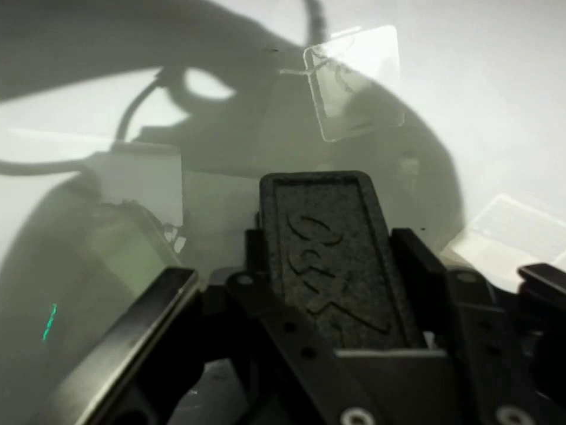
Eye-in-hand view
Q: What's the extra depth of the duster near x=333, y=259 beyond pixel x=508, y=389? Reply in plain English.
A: Behind pixel x=508, y=389, at a greater camera distance, sits the duster near x=333, y=259, by 8.3 centimeters.
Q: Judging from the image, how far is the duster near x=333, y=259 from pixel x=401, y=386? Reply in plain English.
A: Measured in 3D, the distance from the duster near x=333, y=259 to pixel x=401, y=386 is 7.4 centimeters.
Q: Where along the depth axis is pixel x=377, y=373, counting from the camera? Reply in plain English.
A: The picture puts pixel x=377, y=373 at a depth of 9.1 centimeters.
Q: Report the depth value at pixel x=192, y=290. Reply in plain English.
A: From the viewpoint of this photo, pixel x=192, y=290 is 11.5 centimeters away.
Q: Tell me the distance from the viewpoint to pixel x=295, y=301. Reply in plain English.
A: In camera coordinates, pixel x=295, y=301 has a depth of 14.5 centimeters.
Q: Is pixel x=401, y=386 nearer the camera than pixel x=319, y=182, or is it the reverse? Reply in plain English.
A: The nearer to the camera, of pixel x=401, y=386 and pixel x=319, y=182, is pixel x=401, y=386.
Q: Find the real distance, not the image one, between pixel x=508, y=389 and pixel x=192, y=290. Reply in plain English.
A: Measured in 3D, the distance from pixel x=508, y=389 to pixel x=192, y=290 is 7.4 centimeters.
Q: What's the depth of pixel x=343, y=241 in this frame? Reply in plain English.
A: The estimated depth of pixel x=343, y=241 from the camera is 16.6 centimeters.
